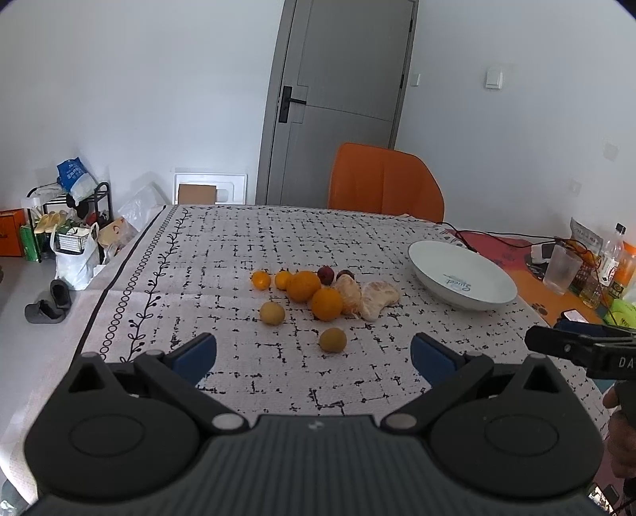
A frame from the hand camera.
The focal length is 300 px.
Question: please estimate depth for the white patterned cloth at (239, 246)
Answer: 47.0 centimetres

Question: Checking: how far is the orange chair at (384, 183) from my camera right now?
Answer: 101.7 centimetres

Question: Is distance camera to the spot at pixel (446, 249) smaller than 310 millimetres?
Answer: no

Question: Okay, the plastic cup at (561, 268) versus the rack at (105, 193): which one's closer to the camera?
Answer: the plastic cup

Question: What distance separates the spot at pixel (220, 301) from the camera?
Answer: 34.1 centimetres

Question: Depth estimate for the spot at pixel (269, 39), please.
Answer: 137.0 centimetres

